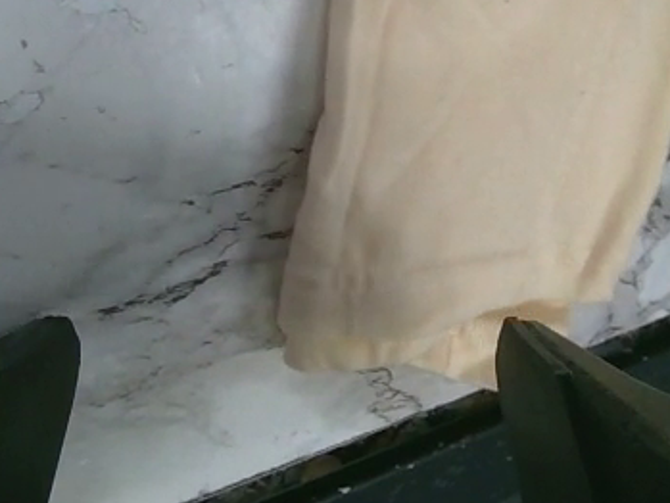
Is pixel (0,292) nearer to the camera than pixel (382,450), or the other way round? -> pixel (0,292)
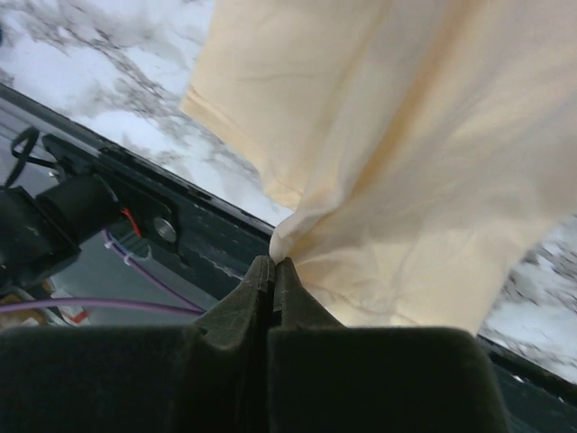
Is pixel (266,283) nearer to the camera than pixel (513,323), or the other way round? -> pixel (266,283)
